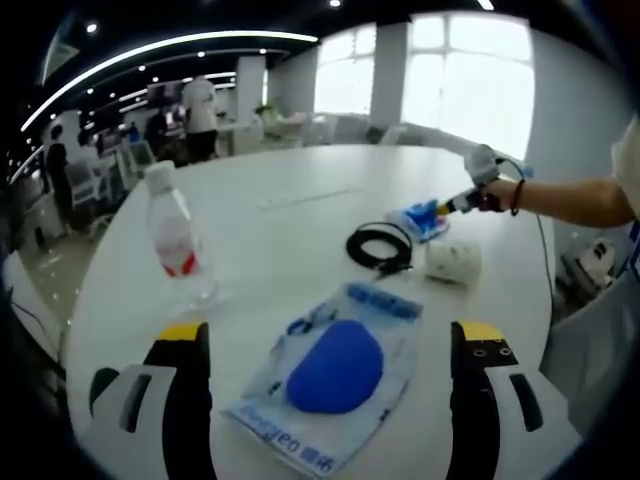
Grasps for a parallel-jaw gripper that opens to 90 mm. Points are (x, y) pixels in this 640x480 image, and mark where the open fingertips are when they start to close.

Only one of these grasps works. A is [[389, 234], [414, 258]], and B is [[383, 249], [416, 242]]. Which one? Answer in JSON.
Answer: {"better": "B", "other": "finger_hits_object"}

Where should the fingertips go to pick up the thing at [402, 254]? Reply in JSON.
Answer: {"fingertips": [[390, 250], [416, 252]]}

